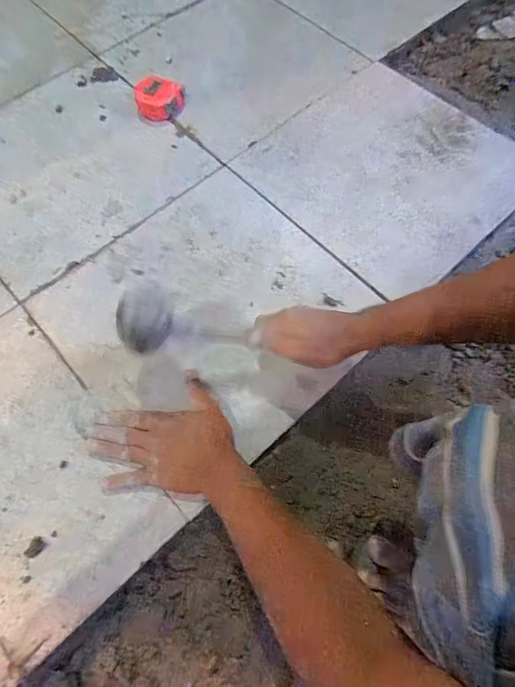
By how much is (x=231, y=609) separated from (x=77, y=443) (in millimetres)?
282

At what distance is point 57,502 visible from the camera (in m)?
0.47

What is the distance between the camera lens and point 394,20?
1222mm

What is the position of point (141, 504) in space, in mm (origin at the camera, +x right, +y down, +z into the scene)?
(-143, 197, 470)

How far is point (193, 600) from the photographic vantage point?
1.550 feet

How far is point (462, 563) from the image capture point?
0.20 meters

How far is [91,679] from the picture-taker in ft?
1.45

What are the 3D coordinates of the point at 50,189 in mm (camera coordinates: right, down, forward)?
(-353, -263, 656)

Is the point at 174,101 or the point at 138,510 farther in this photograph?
the point at 174,101

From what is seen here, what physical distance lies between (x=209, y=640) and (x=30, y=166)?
78.0 centimetres

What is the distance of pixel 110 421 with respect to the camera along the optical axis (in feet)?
1.62

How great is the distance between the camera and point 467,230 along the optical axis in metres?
0.61

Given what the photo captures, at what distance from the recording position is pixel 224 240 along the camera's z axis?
60.8 cm

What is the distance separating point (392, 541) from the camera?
0.51m

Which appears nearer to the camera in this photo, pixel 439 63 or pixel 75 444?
pixel 75 444

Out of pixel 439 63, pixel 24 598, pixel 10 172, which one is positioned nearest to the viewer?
pixel 24 598

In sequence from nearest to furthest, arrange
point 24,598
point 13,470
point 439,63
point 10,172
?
point 24,598, point 13,470, point 10,172, point 439,63

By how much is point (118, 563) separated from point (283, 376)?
0.984 ft

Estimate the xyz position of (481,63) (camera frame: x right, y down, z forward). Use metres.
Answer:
(0.480, -0.601, 0.824)

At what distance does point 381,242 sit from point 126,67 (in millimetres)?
623

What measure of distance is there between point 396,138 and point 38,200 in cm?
62.8

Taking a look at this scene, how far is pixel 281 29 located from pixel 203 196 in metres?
0.48
